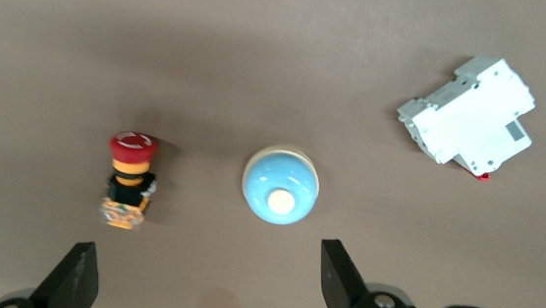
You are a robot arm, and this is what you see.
Can you estimate how wide the white breaker actually is? [inches] Leave out the unit. 3.2
which is deeper the white breaker or the red-capped emergency stop red-capped emergency stop
